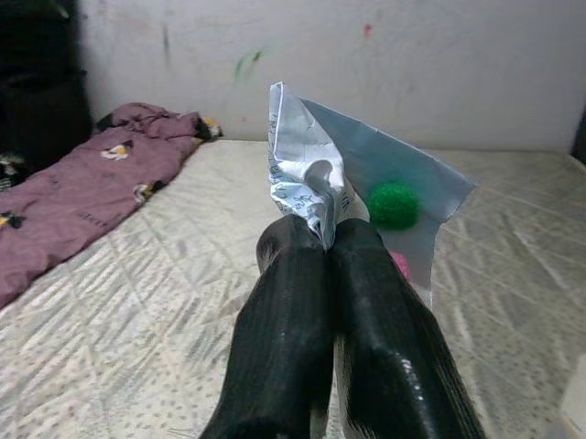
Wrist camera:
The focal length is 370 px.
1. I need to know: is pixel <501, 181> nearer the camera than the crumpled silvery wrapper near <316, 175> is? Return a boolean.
False
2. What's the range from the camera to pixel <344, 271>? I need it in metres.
Approximately 0.073 m.
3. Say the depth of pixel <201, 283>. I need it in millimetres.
Estimated at 696 mm.
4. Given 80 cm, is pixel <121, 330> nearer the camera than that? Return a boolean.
True
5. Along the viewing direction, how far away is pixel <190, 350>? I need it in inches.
Around 22.1 in.
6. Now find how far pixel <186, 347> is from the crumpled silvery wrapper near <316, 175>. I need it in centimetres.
approx 54.0 cm
